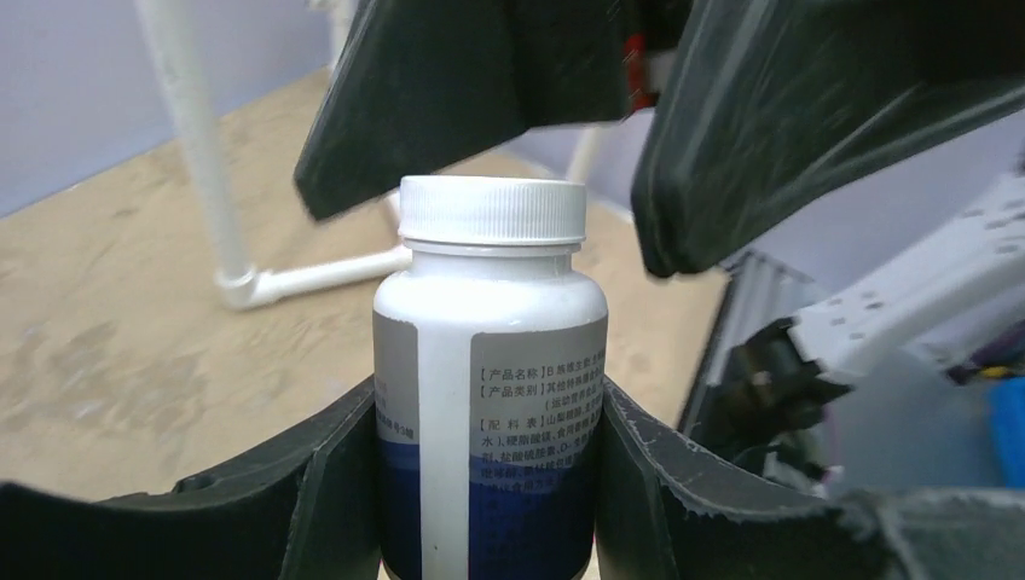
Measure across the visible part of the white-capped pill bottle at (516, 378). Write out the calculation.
Actual span ≈ 4.4 cm
Edge pixels: (376, 378), (601, 378)
Apparent span = 601 - 376 = 225 px
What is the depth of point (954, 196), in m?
0.60
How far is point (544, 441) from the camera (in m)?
0.10
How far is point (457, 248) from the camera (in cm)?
9.2
